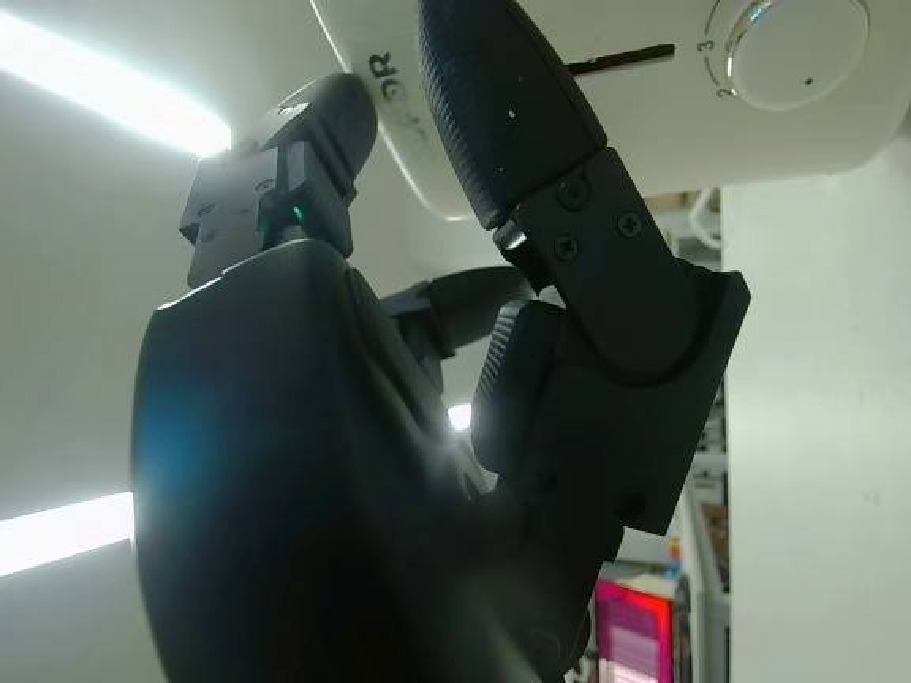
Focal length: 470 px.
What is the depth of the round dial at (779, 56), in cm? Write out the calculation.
Actual span: about 2.9 cm
Edge pixels: (728, 56), (862, 56)
Span in pixels = 862 - 728 = 134 px
Depth = focal length * actual span / span in pixels = 470 * 2.9 / 134 = 10.2 cm
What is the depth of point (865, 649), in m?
0.190
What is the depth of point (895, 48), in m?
0.110
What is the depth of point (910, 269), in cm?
15.1
